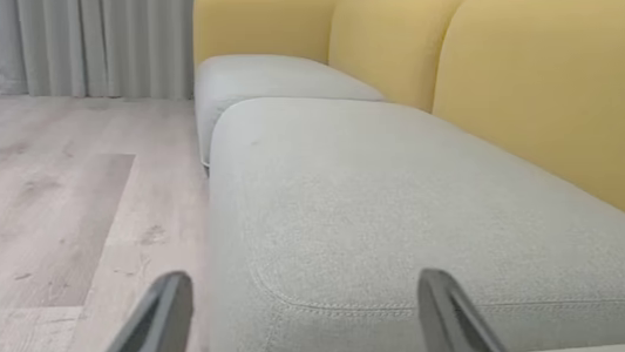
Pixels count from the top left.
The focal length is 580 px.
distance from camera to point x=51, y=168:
1.97 m.
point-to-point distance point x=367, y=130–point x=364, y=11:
1.27 m.
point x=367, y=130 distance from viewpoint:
1.07 m.
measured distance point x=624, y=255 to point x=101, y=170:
1.75 m.
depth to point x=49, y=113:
2.84 m.
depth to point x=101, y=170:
1.99 m.
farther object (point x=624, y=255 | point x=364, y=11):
Point x=364, y=11.
